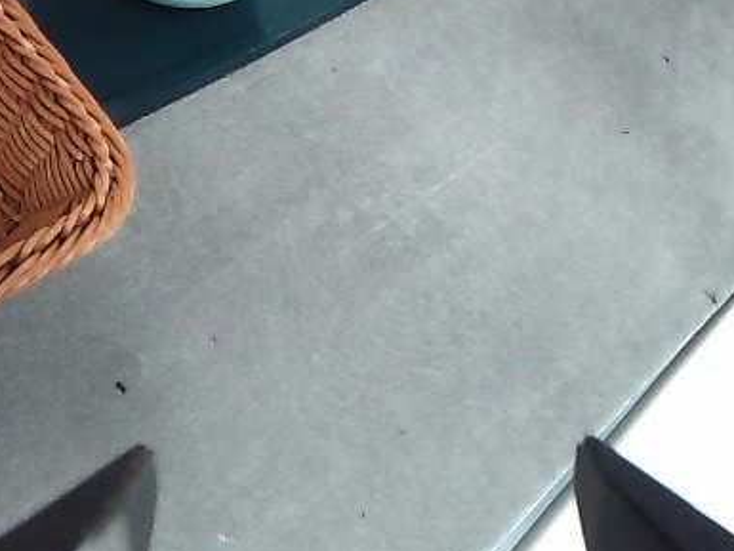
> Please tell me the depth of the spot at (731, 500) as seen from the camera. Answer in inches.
about 17.1 in
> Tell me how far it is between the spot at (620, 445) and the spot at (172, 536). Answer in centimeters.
about 21.7 cm
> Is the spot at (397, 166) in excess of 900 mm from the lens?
nope
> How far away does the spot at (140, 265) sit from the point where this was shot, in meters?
about 0.370 m
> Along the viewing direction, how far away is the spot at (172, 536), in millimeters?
about 335 mm
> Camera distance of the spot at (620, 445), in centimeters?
about 42.3 cm
